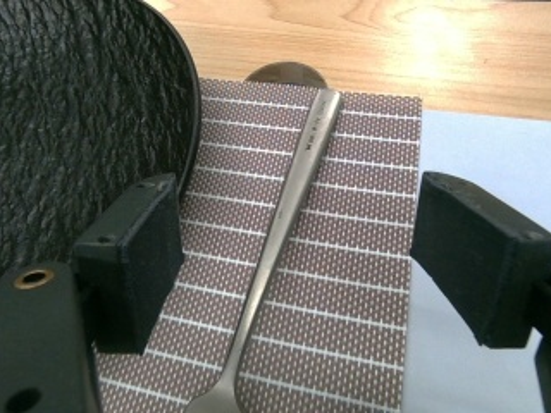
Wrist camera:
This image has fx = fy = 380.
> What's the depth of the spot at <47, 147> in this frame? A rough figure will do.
17cm, roughly.
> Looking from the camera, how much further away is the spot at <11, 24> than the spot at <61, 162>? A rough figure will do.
3cm.
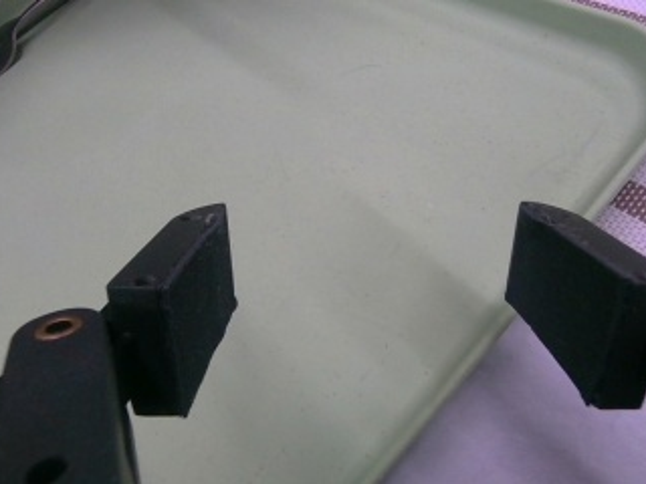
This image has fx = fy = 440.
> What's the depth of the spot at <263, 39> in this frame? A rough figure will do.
22cm, roughly.
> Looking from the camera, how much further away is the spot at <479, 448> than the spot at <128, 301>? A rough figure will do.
4cm.
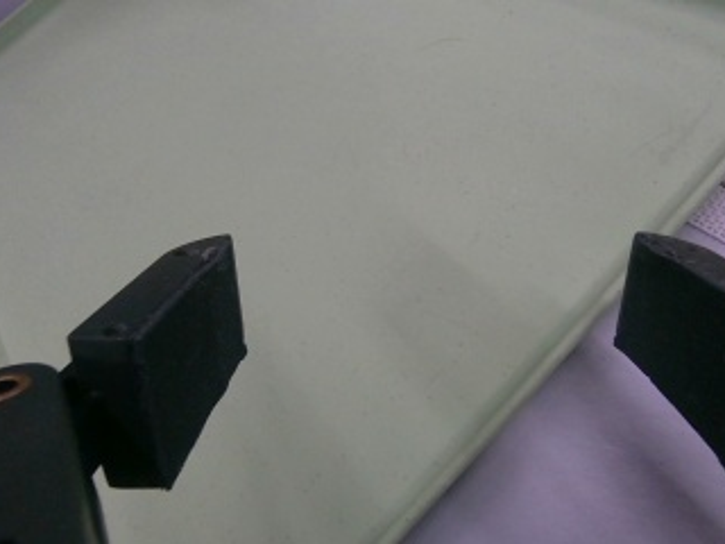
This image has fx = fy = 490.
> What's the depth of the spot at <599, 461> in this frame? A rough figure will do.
11cm, roughly.
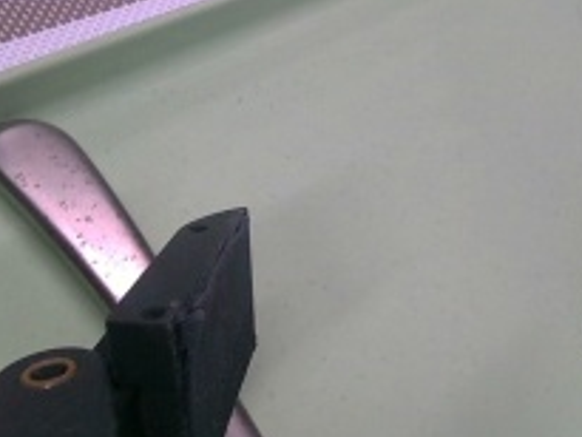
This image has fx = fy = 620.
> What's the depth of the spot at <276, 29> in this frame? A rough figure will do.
18cm, roughly.
